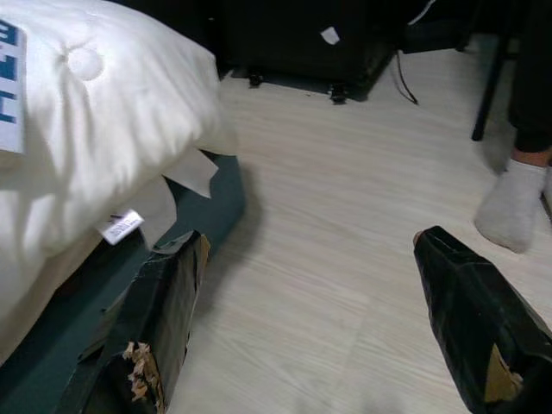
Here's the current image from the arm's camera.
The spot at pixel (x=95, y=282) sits 422 mm from the camera.
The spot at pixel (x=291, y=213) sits 788 mm from the camera.
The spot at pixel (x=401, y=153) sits 864 mm from the camera.
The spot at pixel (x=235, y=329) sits 618 mm from the camera.
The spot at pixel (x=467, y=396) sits 75 mm from the camera.
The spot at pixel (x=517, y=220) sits 649 mm from the camera.
